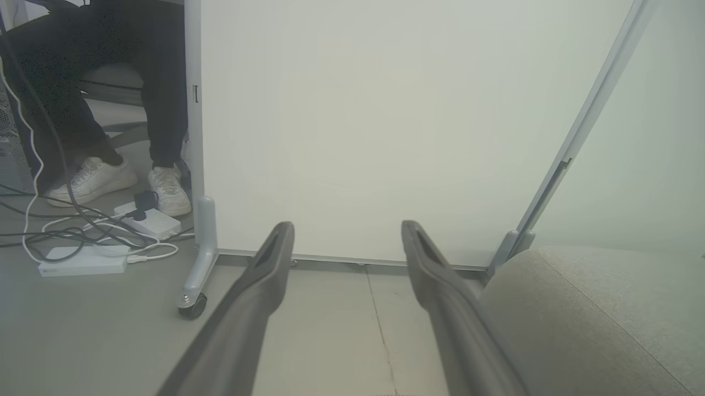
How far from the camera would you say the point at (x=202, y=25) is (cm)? 52.1 cm.
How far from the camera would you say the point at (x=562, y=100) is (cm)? 71.3 cm.
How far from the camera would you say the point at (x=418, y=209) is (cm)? 82.3 cm.
